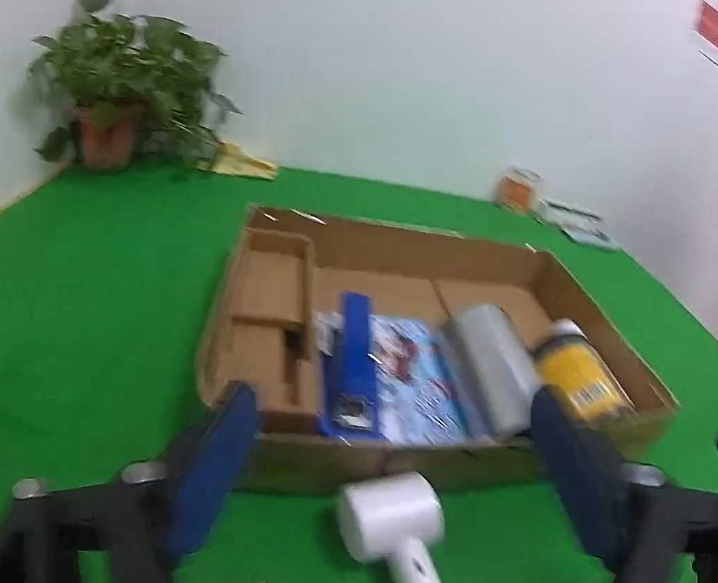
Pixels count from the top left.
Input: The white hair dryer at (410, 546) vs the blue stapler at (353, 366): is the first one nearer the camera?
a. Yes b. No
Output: a
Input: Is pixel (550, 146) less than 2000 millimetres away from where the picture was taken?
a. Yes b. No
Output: a
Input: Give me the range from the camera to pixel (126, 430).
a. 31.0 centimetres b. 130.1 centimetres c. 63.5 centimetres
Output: a
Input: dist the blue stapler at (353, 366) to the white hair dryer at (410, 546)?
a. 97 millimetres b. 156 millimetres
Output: b
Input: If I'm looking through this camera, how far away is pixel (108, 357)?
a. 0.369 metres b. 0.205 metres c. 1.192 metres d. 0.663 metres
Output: a
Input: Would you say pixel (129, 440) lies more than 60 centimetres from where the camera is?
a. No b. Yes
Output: a
